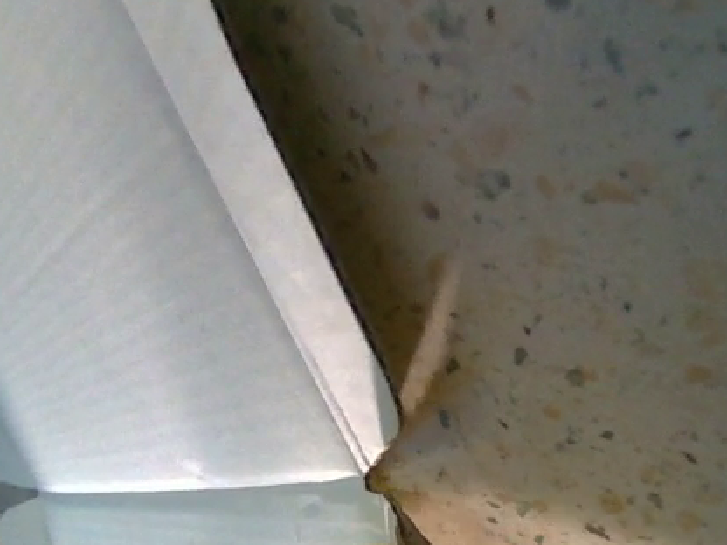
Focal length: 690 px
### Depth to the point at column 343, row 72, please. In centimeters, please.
7.5 centimeters

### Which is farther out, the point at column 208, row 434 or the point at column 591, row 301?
the point at column 208, row 434

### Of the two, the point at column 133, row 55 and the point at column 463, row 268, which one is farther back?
the point at column 133, row 55

